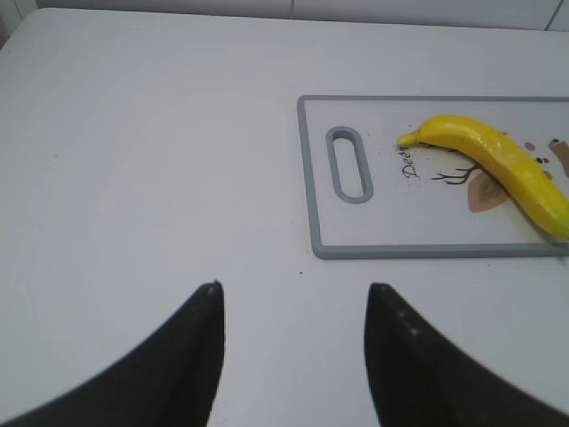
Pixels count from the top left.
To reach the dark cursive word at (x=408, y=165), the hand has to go right.
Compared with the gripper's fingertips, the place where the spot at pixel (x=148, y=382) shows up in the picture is lower.
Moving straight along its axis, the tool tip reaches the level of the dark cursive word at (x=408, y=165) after 35.0 cm.
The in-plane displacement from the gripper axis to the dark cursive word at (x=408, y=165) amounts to 12.6 cm right and 5.5 cm down.
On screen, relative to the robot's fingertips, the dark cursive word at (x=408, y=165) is higher.
